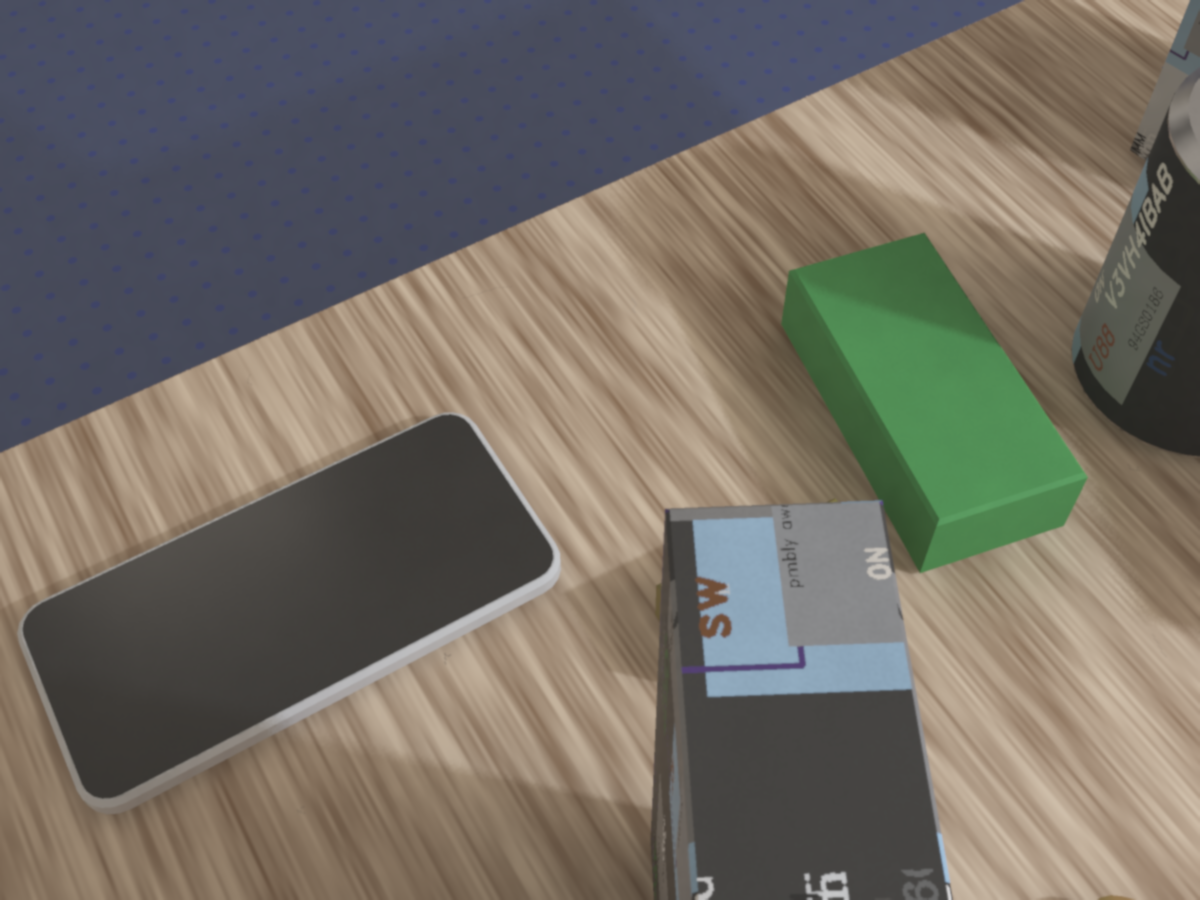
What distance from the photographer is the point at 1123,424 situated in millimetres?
446

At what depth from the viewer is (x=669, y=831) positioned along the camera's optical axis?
10.39 inches

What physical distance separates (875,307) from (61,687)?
27.3 cm

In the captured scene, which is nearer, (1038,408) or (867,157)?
(1038,408)

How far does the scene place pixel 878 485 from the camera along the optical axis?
43.5 cm

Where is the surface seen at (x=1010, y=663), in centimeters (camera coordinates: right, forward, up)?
(12.1, 40.7, -6.3)

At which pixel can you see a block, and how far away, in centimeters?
(929, 402), 42.4 centimeters

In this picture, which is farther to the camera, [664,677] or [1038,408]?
[1038,408]

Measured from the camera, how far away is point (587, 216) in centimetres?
51.2

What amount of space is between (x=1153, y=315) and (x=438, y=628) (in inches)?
9.08

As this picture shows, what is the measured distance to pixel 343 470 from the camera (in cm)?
44.0

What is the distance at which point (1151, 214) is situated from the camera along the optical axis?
396 millimetres

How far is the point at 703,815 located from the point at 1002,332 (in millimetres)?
313

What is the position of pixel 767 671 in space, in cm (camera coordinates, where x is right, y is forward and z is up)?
(2.7, 21.9, -3.5)

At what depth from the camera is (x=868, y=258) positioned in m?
0.458

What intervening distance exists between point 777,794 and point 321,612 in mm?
231

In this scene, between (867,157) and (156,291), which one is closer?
(867,157)

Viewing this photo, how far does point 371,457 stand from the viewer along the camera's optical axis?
1.451 ft
